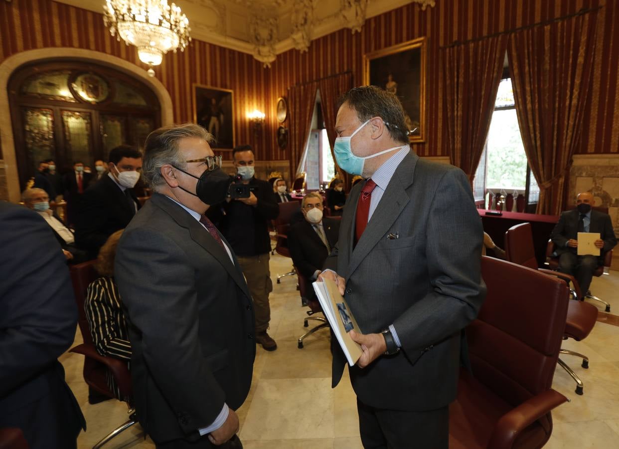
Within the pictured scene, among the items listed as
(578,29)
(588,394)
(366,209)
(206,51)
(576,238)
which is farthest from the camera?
(206,51)

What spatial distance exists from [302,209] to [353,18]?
22.1 ft

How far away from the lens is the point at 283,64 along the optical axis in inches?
405

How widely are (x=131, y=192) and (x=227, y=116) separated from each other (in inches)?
294

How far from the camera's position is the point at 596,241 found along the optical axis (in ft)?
12.6

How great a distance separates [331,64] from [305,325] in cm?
753

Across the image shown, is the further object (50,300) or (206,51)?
(206,51)

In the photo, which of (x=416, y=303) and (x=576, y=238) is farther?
(x=576, y=238)

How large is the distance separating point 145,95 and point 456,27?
7313mm

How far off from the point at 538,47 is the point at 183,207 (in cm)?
670

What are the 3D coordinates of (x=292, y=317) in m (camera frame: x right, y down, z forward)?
(-0.19, 1.05, 3.89)

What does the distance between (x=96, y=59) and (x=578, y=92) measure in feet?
30.6

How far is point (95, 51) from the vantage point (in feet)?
25.0

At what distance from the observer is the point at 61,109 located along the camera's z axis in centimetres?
757

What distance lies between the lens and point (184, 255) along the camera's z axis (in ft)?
3.49

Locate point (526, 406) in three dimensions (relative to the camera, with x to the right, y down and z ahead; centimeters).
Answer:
(80, 67, 127)

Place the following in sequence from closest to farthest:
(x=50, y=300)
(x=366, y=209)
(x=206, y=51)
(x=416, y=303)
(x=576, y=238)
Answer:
(x=50, y=300)
(x=416, y=303)
(x=366, y=209)
(x=576, y=238)
(x=206, y=51)

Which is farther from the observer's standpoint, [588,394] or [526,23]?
[526,23]

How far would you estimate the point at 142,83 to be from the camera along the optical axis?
28.4 ft

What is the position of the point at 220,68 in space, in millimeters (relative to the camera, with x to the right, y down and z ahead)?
(-2546, -4446, 9797)

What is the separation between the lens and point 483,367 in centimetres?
168

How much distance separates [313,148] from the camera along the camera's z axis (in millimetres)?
10445

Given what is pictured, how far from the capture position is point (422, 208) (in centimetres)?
108
